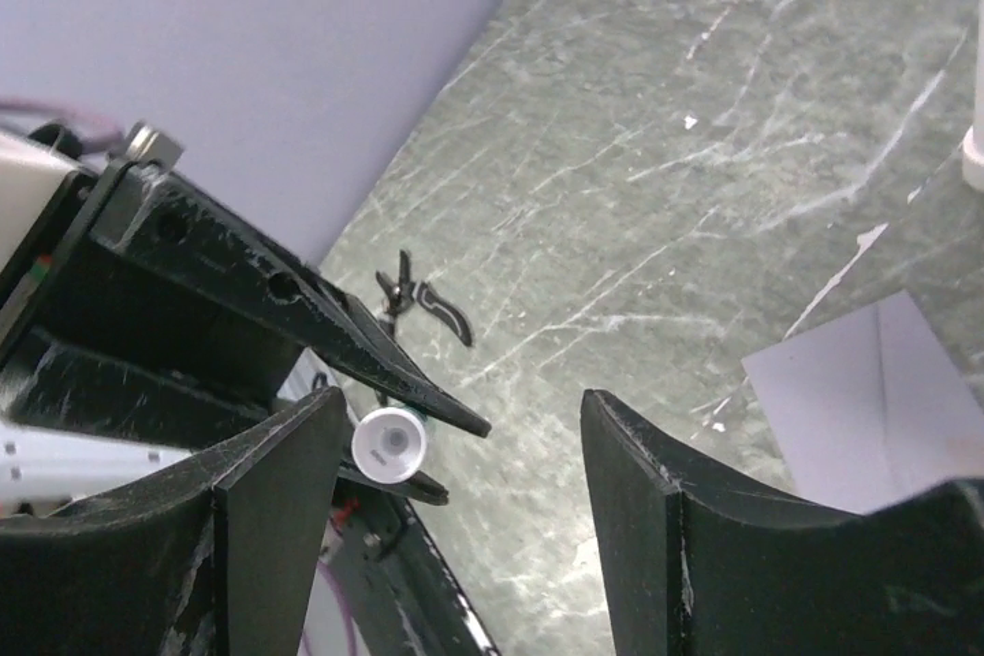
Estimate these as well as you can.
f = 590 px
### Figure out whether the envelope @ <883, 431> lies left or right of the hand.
Right

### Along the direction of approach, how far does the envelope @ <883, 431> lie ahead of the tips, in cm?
10.4 cm

